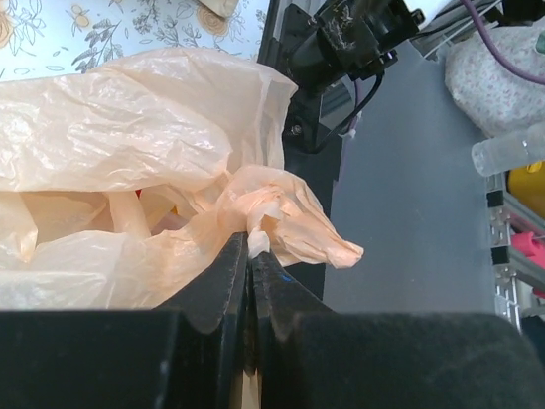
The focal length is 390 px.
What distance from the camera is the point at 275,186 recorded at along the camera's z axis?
0.150 m

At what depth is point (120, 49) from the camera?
34.0 centimetres

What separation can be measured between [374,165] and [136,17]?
34.4 centimetres

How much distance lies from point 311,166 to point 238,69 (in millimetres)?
283

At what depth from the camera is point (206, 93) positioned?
178 millimetres

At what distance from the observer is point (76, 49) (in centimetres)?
31.4

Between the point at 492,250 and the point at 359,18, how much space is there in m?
0.510

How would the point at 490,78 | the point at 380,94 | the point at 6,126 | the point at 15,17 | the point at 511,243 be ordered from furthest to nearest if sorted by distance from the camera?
the point at 511,243 > the point at 490,78 > the point at 380,94 > the point at 15,17 > the point at 6,126

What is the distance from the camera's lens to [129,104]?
0.539 feet

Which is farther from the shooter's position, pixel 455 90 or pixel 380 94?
pixel 455 90

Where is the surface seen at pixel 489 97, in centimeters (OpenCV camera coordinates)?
(37.8, -18.6, 68.7)

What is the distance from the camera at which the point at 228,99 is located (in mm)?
180

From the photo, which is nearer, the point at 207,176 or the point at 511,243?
the point at 207,176

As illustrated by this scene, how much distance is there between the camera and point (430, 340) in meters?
0.033

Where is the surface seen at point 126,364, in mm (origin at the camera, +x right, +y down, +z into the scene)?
(-12, 13, 30)

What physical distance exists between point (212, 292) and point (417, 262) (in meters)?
0.504

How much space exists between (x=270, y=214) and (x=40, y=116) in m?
0.106

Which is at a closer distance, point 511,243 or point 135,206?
point 135,206

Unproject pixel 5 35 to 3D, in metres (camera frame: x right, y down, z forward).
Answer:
(-0.204, -0.129, 0.282)

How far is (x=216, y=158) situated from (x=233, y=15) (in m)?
0.338

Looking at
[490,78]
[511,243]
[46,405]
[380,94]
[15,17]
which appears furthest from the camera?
[511,243]

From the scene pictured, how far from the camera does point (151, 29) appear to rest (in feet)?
1.195

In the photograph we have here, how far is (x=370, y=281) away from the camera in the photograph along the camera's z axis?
1.551 ft
